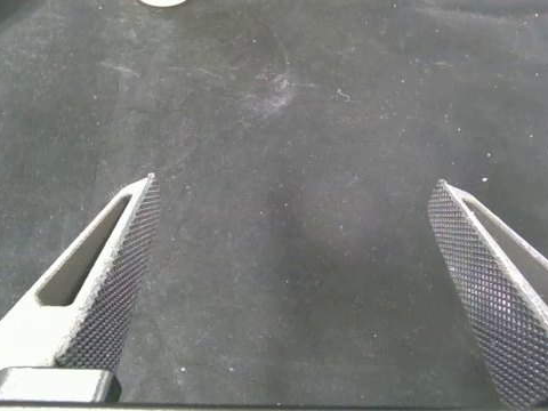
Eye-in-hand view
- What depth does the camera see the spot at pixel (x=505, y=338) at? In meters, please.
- 0.089 m
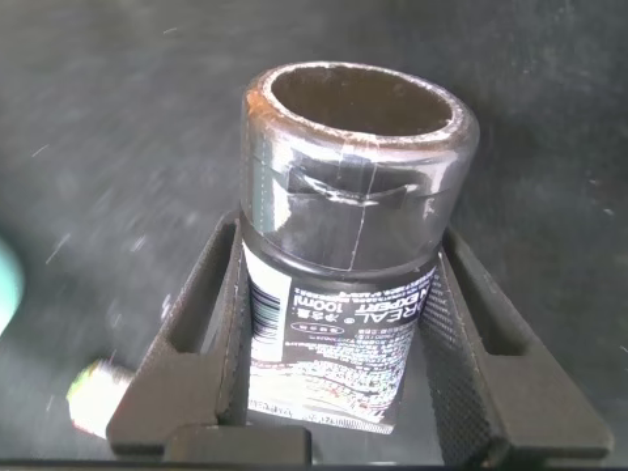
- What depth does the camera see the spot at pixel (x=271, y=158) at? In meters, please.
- 0.081 m
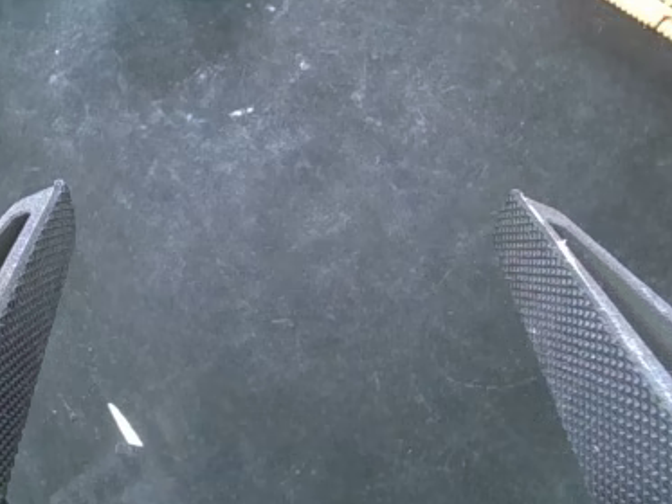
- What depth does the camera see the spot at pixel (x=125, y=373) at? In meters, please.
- 0.240 m
